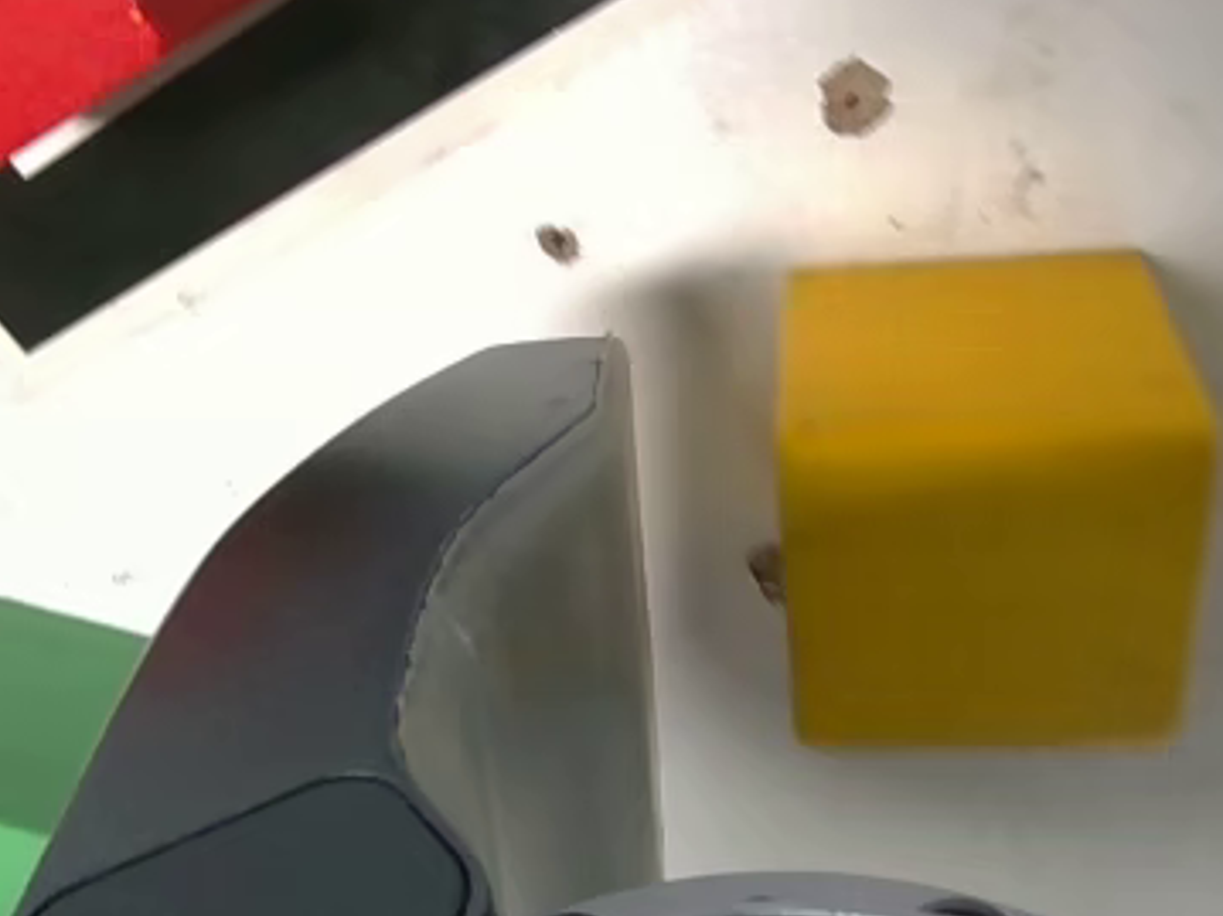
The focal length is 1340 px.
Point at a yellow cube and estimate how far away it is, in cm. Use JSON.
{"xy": [999, 423], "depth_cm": 12.6}
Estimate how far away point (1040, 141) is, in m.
0.148
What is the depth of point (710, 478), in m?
0.177
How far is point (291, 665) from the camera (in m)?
0.083
